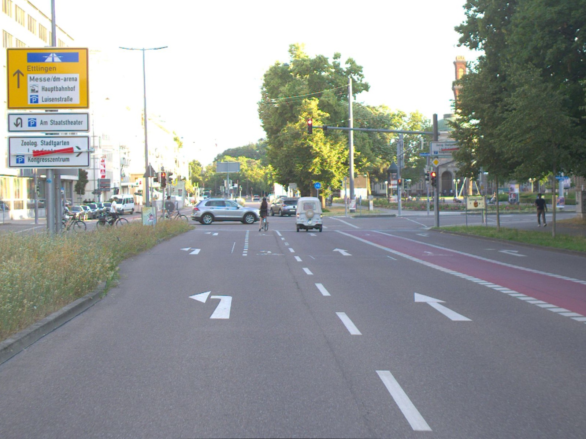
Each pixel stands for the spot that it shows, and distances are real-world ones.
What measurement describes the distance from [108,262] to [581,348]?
355 inches

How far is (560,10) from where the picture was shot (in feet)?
147

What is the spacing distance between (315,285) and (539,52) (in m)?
27.9

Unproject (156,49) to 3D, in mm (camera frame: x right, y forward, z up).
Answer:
(-6440, 58962, 7973)

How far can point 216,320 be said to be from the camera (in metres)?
15.4

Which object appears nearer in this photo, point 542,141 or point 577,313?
point 577,313

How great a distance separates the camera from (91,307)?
16.8 m

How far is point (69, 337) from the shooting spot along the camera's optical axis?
13.3 metres

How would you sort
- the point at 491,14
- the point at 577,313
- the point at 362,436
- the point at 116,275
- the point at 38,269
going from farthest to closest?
the point at 491,14 > the point at 116,275 > the point at 577,313 > the point at 38,269 > the point at 362,436

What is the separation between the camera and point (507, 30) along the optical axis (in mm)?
59147

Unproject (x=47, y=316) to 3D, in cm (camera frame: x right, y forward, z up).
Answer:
(-277, 1416, -109)

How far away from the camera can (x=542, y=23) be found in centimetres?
4719

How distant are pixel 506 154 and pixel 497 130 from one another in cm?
130

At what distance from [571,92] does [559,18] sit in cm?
331

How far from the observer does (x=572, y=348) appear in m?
13.1

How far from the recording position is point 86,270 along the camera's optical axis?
58.4ft

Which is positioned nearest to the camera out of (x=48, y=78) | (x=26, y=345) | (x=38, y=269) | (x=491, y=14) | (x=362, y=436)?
(x=362, y=436)

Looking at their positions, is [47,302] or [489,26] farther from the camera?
[489,26]

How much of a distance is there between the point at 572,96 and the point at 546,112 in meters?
1.16

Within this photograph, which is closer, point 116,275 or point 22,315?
point 22,315

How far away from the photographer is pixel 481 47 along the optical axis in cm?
6286

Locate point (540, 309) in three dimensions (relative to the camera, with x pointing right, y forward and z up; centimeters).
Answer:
(348, 1768, -126)

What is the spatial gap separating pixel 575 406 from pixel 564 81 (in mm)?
46873
